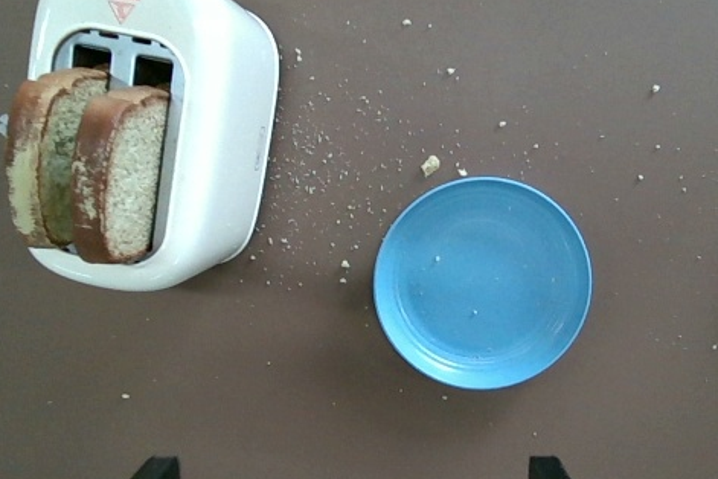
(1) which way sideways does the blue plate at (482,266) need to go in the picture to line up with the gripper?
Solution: Left
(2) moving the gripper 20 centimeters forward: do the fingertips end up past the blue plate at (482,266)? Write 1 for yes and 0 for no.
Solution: 0
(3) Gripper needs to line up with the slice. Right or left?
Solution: Left
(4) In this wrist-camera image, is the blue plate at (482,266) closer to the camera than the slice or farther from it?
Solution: Farther
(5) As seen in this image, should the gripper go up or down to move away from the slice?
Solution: Down
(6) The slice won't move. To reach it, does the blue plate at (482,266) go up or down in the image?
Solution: Up
